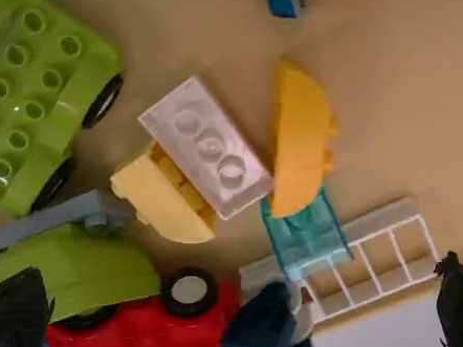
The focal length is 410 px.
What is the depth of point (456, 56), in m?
0.186
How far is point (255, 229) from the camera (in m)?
0.216
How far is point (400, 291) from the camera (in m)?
0.218
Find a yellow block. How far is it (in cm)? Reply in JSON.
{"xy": [168, 203], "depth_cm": 17.4}
